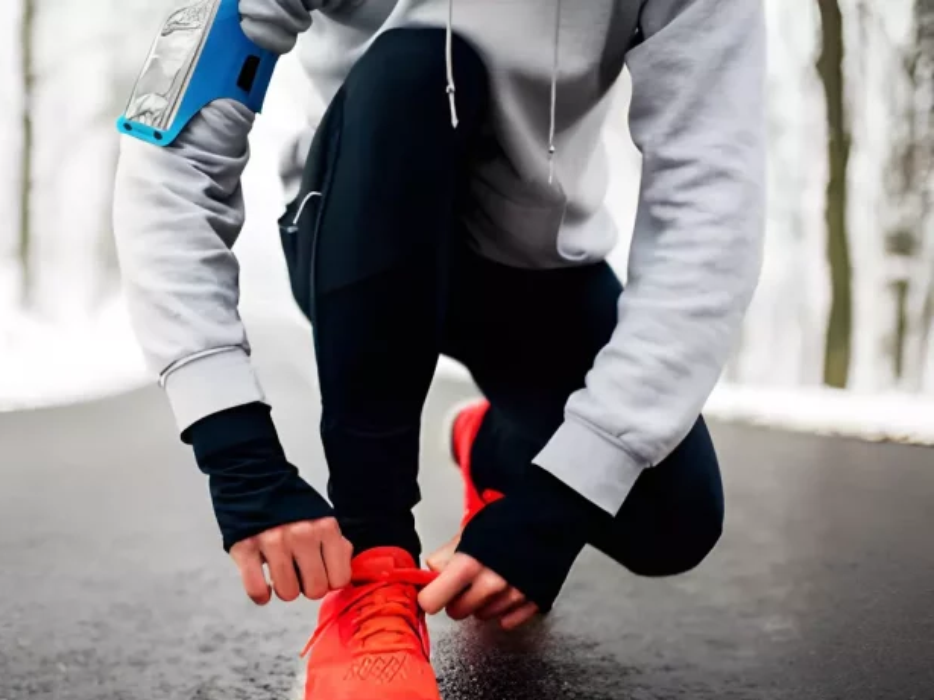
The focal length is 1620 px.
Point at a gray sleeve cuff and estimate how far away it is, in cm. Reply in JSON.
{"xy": [591, 465], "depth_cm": 117.5}
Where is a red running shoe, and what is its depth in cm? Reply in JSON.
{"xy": [374, 658], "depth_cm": 119.3}
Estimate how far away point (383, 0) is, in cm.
134.5
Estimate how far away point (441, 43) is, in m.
1.268
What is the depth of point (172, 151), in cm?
120.2
